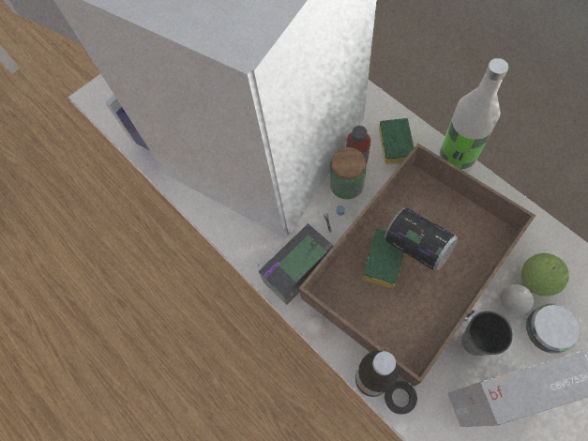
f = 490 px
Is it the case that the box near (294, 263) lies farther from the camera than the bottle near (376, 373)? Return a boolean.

true

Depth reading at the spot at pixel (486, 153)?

1.389 metres, roughly.

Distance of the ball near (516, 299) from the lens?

That's 0.866 metres.

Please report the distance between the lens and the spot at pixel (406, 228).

About 0.868 metres.

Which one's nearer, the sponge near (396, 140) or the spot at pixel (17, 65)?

Looks like the sponge near (396, 140).

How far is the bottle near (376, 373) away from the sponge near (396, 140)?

Roughly 0.531 metres.

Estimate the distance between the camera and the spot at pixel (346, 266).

Roughly 0.966 metres from the viewpoint.

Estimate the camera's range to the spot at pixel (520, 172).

1.331 metres or so.

